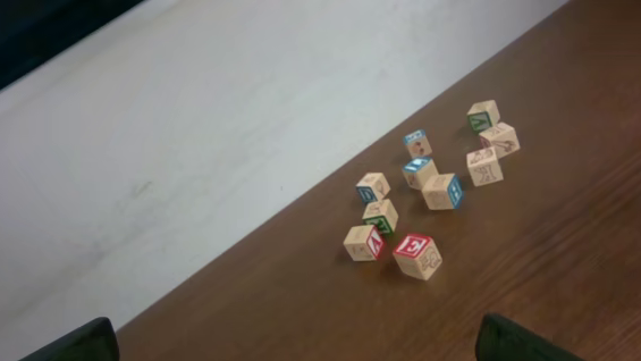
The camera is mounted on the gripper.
Turning the camera which way, left or right, would succeed in moving the red-faced cube at column 418, row 257 toward the centre of the frame?

right

Suppose someone pokes the red-faced cube at column 418, row 257 so it slides left in the picture; does it go toward the centre or away from the centre of the frame?

toward the centre

